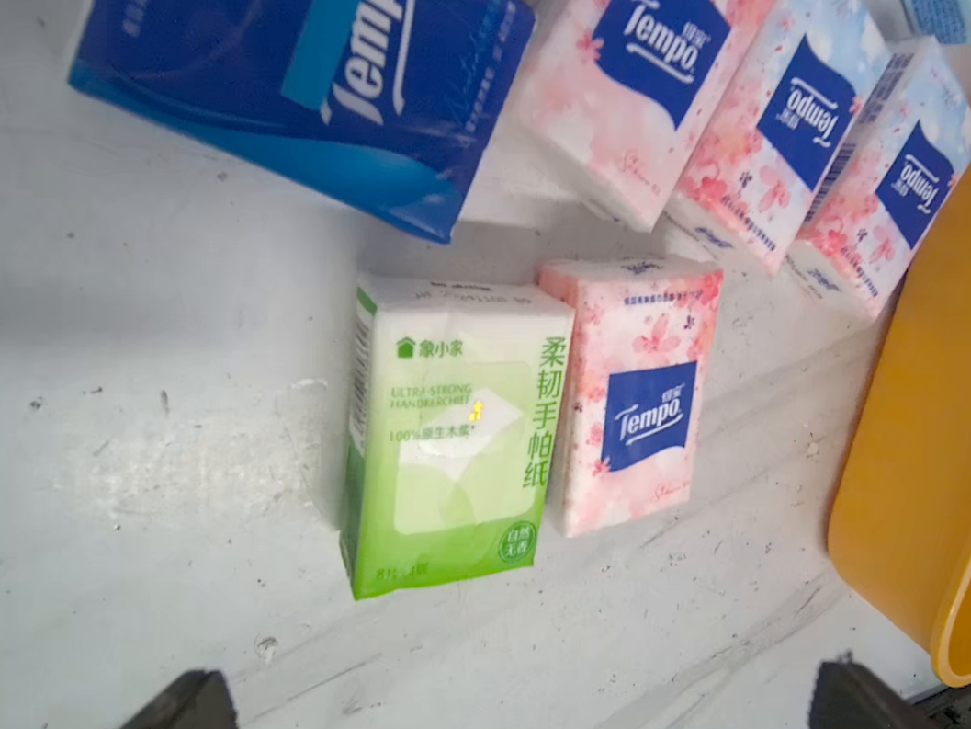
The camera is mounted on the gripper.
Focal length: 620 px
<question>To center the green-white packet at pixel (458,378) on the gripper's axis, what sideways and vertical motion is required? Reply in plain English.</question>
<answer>Move the gripper 0.3 inches to the left and 0.6 inches up.</answer>
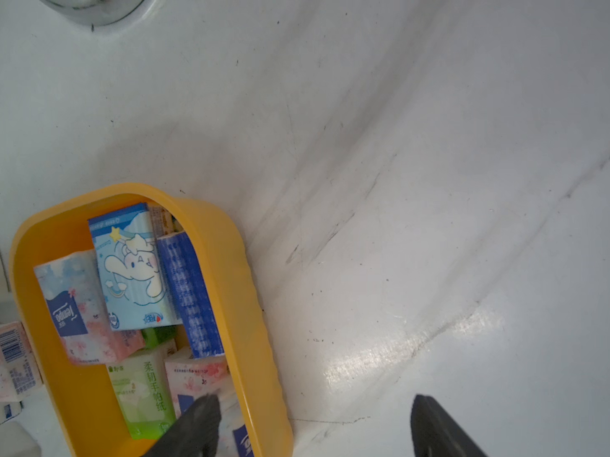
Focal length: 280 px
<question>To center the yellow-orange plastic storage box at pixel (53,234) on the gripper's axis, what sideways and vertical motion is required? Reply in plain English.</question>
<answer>Move the gripper 7.1 inches to the left and 0.5 inches up.</answer>
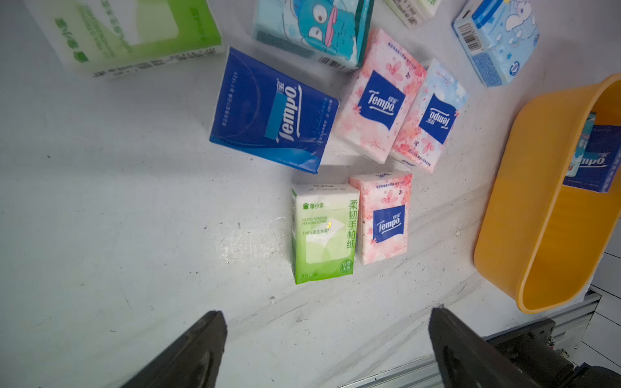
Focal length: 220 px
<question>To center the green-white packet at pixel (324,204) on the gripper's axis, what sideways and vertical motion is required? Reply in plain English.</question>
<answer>Move the gripper 0.2 inches to the right and 0.3 inches up.</answer>
